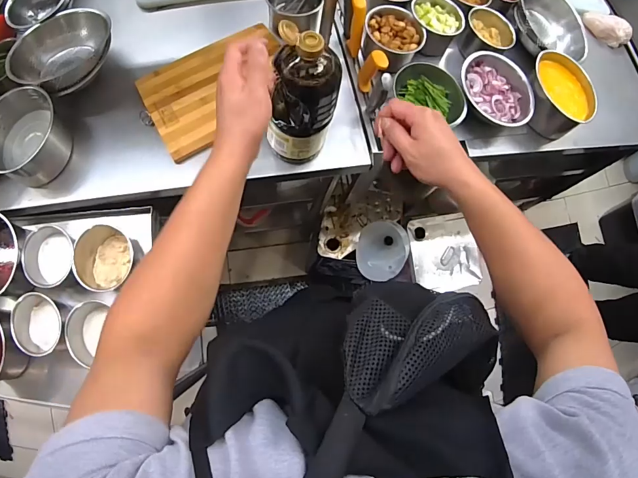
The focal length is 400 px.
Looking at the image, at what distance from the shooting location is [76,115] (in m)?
0.680

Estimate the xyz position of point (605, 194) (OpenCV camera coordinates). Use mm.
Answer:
(1708, -192, 1919)

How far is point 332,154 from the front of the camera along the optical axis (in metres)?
0.754

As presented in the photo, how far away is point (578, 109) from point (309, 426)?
2.835 ft

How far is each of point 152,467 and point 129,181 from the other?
0.607m

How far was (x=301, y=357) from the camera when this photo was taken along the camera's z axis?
36.3 centimetres

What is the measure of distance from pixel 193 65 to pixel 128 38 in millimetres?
255

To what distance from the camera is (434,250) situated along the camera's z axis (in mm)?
1238

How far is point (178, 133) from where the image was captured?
666 millimetres

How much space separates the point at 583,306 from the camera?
350mm

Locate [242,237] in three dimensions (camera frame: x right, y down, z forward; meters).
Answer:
(-0.295, -0.004, 1.532)

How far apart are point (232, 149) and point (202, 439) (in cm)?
26.9

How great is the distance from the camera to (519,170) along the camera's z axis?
64.71 inches

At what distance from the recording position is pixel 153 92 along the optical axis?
2.248ft

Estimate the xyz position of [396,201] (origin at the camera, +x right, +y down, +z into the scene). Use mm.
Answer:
(244, -114, 1250)

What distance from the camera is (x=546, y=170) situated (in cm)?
168.5
